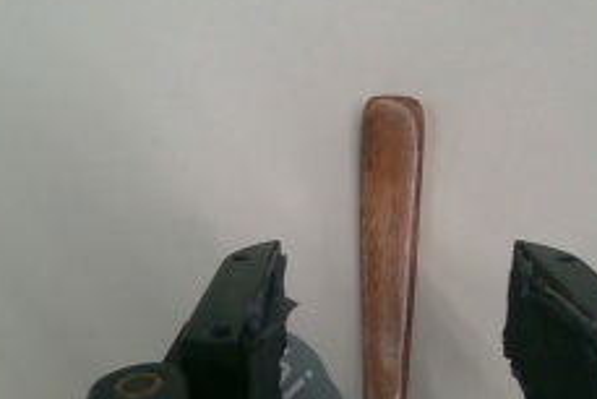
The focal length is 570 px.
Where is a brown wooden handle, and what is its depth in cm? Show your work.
Location: (392, 113)
Edges: (362, 331), (409, 333)
Size in the image = √((409 - 362)² + (333 - 331)²) = 47 px
Real size ≈ 1.2 cm
Depth = focal length × real size / size in the image = 570 × 1.2 / 47 = 14.6 cm
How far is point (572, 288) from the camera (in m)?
0.083
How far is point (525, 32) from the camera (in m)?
0.152
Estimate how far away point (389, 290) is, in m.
0.146
